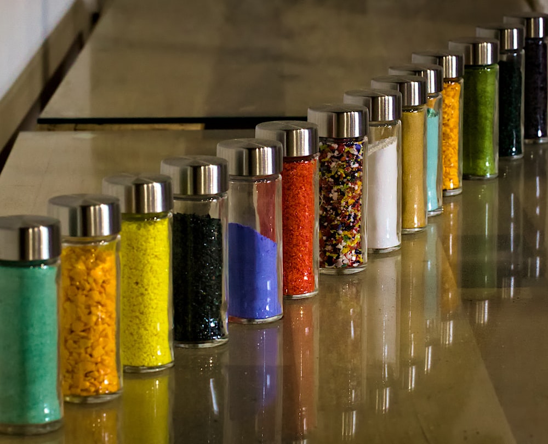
- Is it the case that the white powder is closer to the camera than the metal lid at (86, 214)? Yes or no?
- No
- Am I right that the blue pigment at (432, 158) is closer to the camera than the clear glass container at (89, 296), or not? Yes or no?
- No
- how far the metal lid at (86, 214) from the clear glass container at (89, 296)
Reply in plain English.
- Just about 46 millimeters.
- What distance separates the white powder at (383, 194) from pixel (245, 144)? Reply in plain English.
- Just about 180 millimeters.
- distance from camera to pixel (245, 144)? Reply in plain English.
- 974 millimeters.
- depth from camera for pixel (199, 369)
Reply in plain English.
- It's roughly 937 millimeters from the lens.
